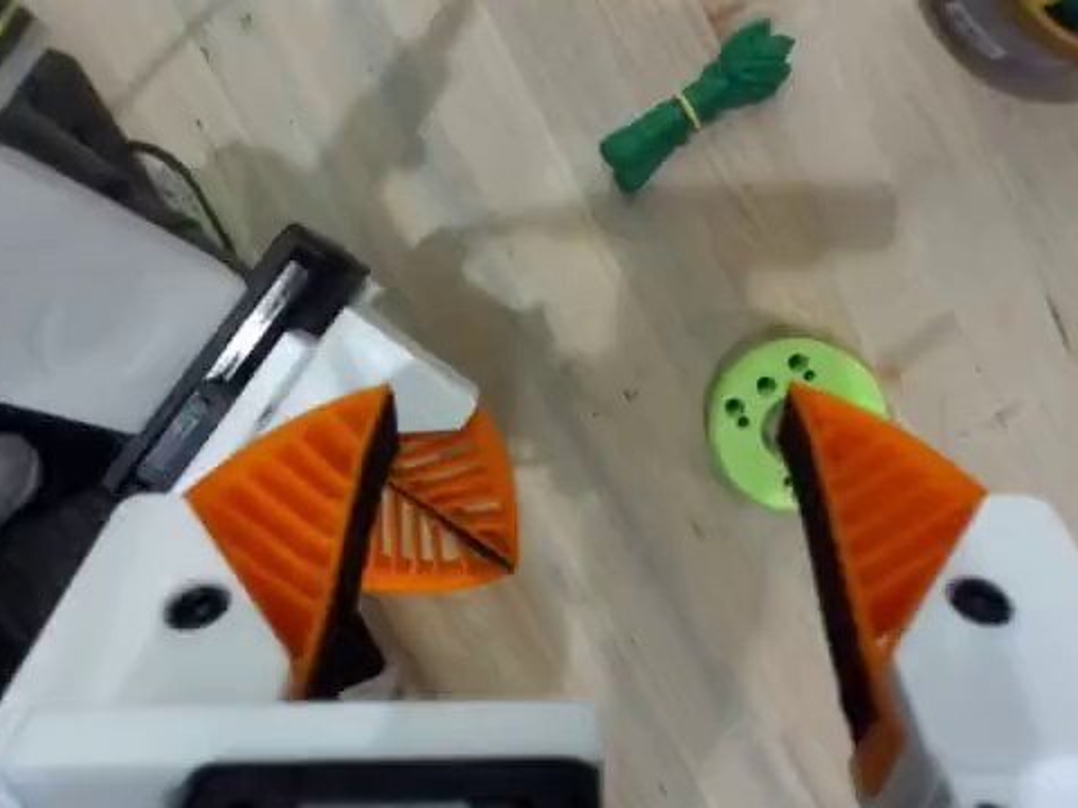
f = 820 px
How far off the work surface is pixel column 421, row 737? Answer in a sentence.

Its height is 36.7 cm.

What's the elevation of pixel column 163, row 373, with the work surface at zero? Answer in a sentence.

Its height is 20.6 cm.

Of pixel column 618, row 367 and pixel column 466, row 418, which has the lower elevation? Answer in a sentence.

It's pixel column 618, row 367.

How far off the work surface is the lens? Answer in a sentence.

It's 43.2 cm up.

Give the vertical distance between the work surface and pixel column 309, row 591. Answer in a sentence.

Its height is 34.3 cm.

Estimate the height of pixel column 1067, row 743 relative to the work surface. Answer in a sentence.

It's 36.1 cm up.

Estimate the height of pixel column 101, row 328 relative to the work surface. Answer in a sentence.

It's 22.7 cm up.

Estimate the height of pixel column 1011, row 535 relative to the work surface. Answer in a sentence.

Its height is 33.4 cm.

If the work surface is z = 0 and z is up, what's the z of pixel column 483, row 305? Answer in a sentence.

It's 0.0 cm up.

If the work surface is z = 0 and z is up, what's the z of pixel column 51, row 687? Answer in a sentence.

Its height is 36.2 cm.

